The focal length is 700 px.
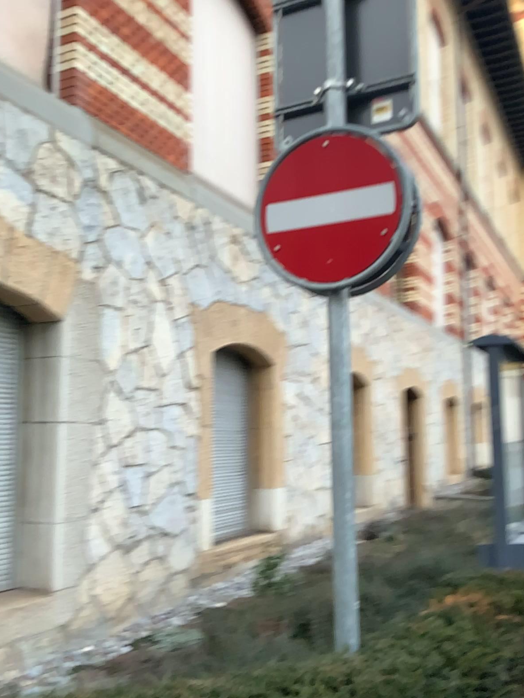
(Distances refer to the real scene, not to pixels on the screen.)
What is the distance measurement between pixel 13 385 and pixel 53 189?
4.46ft

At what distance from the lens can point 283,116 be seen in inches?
107

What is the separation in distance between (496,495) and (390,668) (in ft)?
6.93

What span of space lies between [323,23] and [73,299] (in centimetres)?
286

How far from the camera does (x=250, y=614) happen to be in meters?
4.33

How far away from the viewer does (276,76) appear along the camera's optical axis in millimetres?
2783

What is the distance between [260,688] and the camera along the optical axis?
71.5 inches

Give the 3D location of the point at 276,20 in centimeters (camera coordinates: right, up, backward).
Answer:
(6, 129, -280)

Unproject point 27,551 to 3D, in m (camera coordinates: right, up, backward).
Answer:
(-1.56, -1.35, -4.69)

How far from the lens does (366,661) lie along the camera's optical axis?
6.86 feet

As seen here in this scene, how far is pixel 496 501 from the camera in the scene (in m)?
3.96

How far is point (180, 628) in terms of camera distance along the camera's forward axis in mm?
4249

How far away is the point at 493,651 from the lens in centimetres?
257

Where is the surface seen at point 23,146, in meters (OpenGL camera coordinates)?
(-1.56, 1.33, -4.68)

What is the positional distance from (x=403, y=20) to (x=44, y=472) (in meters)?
3.56

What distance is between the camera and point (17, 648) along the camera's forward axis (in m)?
4.20
